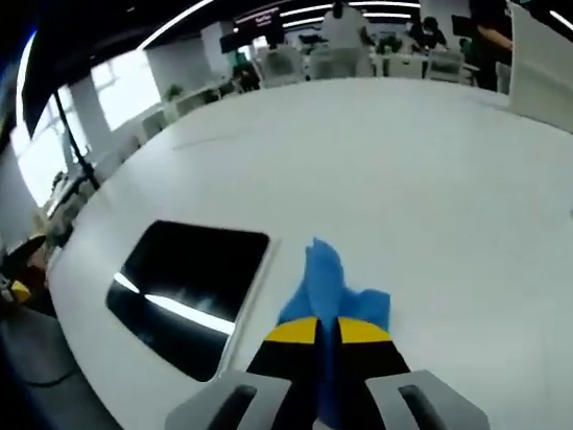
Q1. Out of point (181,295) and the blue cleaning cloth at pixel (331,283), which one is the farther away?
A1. point (181,295)

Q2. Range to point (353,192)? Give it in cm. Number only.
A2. 24.8

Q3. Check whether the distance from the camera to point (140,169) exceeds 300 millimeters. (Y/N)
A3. Y.

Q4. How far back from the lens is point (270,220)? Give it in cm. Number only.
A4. 24.9

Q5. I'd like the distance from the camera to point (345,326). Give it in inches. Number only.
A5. 3.7

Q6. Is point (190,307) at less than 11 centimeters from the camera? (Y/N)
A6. N.

